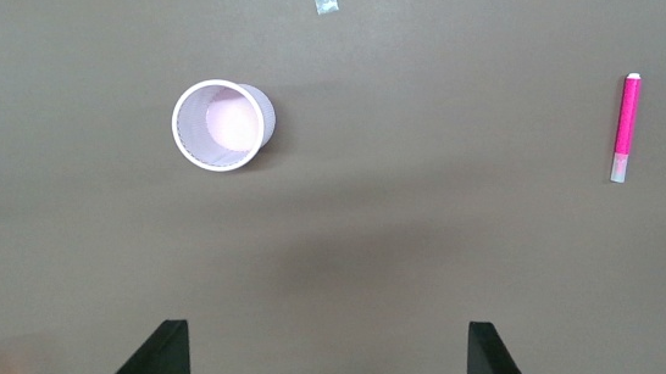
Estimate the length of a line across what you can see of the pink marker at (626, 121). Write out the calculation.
Actual size: about 13.2 cm
Edges: (617, 181), (634, 73)
Apparent size = sqrt((634 - 617)^2 + (181 - 73)^2) = 109 px
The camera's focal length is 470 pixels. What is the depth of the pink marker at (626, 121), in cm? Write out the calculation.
Distance from the camera = focal length * actual size / apparent size = 470 * 13.2 / 109 = 56.9 cm
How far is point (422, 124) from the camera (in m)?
0.565
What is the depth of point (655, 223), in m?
0.594
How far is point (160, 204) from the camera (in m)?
0.572
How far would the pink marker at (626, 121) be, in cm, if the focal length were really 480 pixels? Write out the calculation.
Distance from the camera = focal length * actual size / apparent size = 480 * 13.2 / 109 = 58.1 cm
